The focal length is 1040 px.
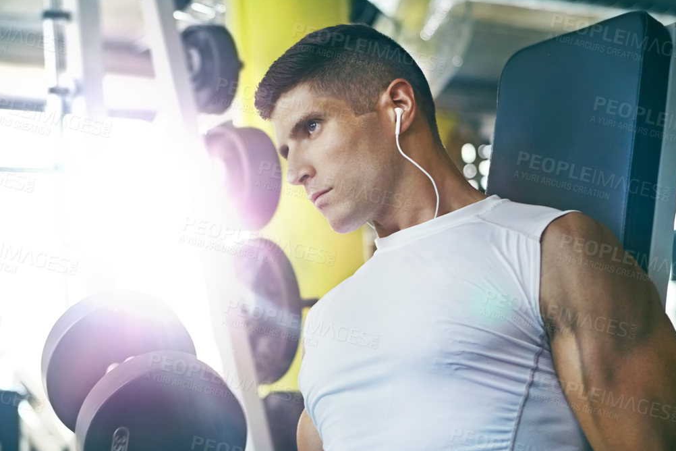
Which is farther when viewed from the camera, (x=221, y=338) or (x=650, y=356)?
(x=221, y=338)

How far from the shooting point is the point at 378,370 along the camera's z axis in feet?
4.63

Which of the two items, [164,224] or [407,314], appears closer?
[407,314]

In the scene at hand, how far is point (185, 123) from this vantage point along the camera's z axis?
9.31 ft

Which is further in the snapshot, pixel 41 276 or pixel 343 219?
pixel 41 276

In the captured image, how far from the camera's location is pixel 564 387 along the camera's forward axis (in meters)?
1.36

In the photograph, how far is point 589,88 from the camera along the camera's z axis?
155 cm

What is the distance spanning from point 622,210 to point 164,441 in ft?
2.40

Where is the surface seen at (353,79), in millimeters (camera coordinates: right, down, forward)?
(23, -219, 1576)

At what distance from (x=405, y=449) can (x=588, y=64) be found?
631 millimetres

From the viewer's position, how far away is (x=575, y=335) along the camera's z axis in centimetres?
132

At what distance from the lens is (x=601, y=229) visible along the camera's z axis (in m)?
1.39

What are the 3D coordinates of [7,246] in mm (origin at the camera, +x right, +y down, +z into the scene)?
(-2135, 136, 6596)

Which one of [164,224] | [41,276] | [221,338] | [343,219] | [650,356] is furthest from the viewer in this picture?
[41,276]

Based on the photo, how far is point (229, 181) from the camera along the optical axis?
3.08 m

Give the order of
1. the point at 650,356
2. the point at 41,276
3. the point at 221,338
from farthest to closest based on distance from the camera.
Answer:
the point at 41,276
the point at 221,338
the point at 650,356

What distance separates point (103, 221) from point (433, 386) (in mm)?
1636

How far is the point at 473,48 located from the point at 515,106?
21.3 feet

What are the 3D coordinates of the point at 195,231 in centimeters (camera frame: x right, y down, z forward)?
(-38, 2, 279)

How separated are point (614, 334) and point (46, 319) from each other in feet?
19.4

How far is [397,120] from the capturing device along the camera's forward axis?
5.18 ft

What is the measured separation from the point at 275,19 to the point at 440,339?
95.5 inches

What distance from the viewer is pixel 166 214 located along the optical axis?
16.8 feet
